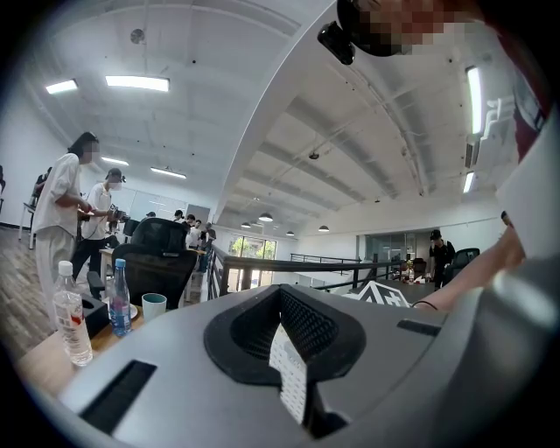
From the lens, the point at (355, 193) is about 17.2 feet away.
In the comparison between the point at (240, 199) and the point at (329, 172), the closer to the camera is the point at (329, 172).
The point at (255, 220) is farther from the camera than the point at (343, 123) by 15.9 feet.
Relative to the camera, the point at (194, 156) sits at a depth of 11.9 feet.
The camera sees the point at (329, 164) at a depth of 12.2 feet.
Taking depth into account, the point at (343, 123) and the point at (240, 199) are 17.6 feet apart.
